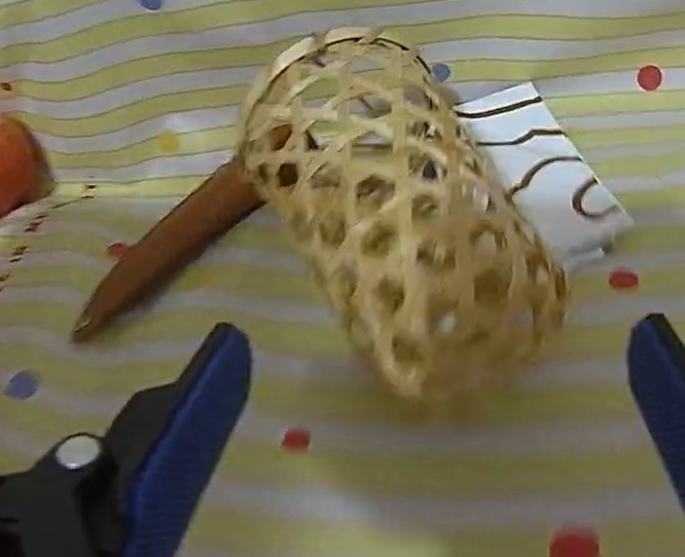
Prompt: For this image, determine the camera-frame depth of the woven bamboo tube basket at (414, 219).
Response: 17.3 centimetres

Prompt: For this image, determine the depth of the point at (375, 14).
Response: 28.1 centimetres

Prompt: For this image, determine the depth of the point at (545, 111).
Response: 29.1 centimetres

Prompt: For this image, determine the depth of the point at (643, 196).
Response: 25.3 centimetres

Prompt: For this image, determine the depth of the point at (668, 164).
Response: 26.2 centimetres

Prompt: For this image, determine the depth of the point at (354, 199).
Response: 18.5 centimetres

